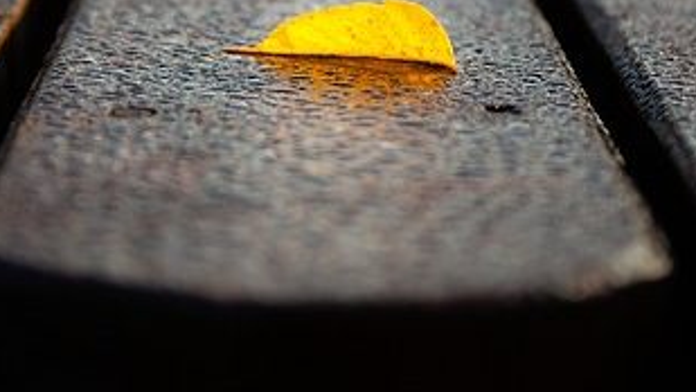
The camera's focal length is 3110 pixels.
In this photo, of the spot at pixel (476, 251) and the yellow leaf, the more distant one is the yellow leaf.
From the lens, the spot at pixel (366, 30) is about 23.6 in away.
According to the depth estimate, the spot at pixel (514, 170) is 20.4 in from the camera.
